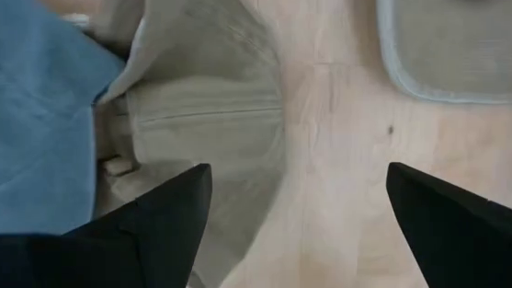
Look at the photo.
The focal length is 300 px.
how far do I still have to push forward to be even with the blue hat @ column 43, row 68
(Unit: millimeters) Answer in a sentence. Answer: The blue hat @ column 43, row 68 lies ahead of the gripper tips, along the gripper axis, by 55 millimeters.
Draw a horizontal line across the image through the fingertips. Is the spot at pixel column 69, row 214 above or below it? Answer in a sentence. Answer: The spot at pixel column 69, row 214 appears below the fingertips in the image.
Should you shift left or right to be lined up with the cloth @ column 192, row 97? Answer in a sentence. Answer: From the hand's current position, the cloth @ column 192, row 97 is to the left.
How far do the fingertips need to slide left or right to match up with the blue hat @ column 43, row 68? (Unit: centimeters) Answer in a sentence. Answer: Centering the tool tip on the blue hat @ column 43, row 68 calls for a sideways translation of 12.6 centimeters to the left.
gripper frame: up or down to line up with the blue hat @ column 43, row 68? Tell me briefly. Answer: The gripper should go up.
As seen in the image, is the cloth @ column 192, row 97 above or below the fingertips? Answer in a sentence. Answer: The cloth @ column 192, row 97 appears above the fingertips in the image.
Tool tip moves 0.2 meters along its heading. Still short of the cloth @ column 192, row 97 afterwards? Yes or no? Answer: No
